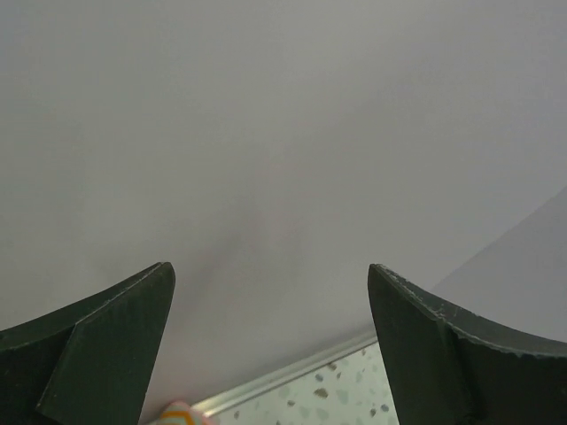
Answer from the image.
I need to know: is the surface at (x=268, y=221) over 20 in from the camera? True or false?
False.
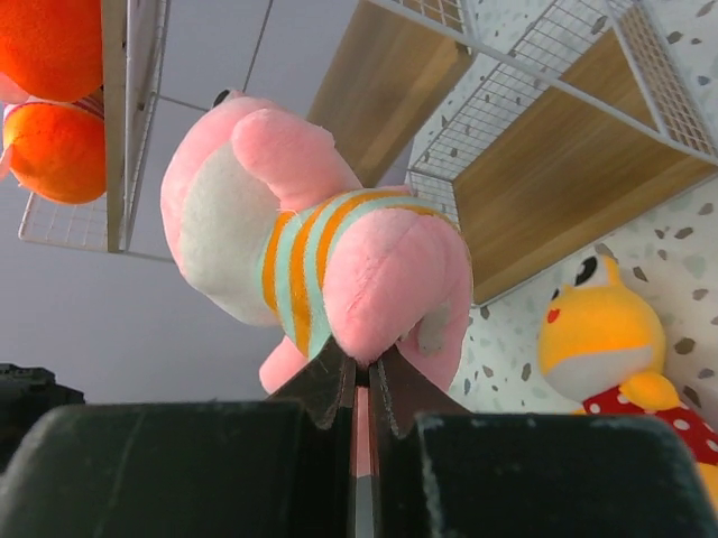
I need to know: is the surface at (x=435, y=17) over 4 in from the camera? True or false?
True.
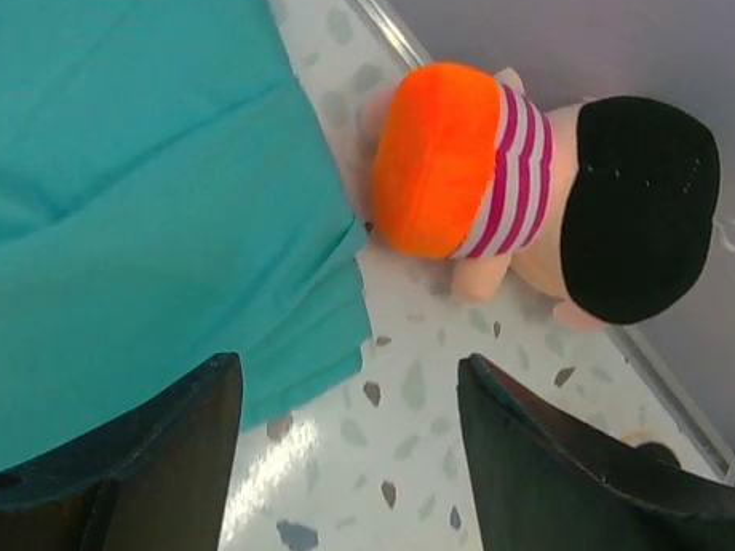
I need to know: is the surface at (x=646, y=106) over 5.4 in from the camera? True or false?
True.
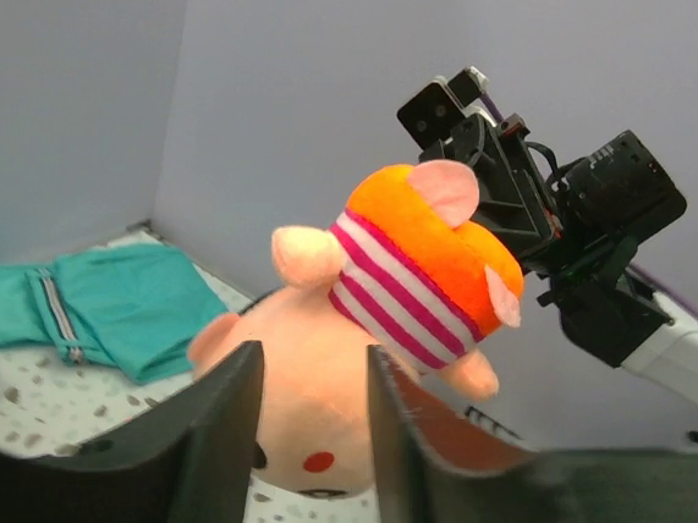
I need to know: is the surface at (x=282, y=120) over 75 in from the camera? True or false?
False.
